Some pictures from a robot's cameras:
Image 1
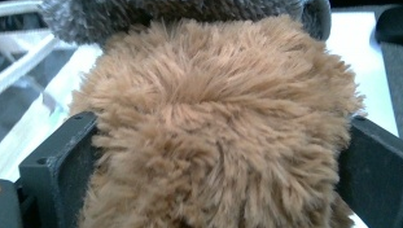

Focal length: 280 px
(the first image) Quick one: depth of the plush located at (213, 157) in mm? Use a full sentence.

The plush located at (213, 157) is at a depth of 74mm.

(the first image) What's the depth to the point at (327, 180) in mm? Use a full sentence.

The point at (327, 180) lies at roughly 76mm from the camera.

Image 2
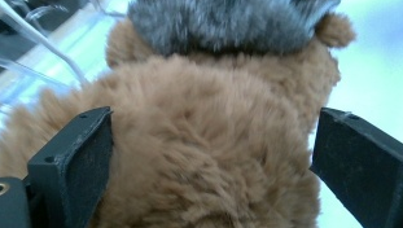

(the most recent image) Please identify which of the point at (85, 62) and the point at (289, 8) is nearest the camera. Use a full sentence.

Out of the point at (85, 62) and the point at (289, 8), closest to the camera is the point at (289, 8).

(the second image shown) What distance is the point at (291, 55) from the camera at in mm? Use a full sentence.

The camera sees the point at (291, 55) at a depth of 169mm.

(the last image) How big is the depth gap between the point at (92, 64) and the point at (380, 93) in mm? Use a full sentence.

Measured from the camera, the point at (92, 64) sits behind the point at (380, 93) by 114mm.

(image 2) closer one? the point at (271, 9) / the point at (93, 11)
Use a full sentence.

Weighing the point at (271, 9) against the point at (93, 11) for camera distance, the nearer is the point at (271, 9).

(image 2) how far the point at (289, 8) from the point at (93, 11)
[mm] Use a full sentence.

Measured in 3D, the distance from the point at (289, 8) to the point at (93, 11) is 410mm.

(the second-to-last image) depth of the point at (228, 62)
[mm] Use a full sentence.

The z-distance from the camera to the point at (228, 62) is 84mm.

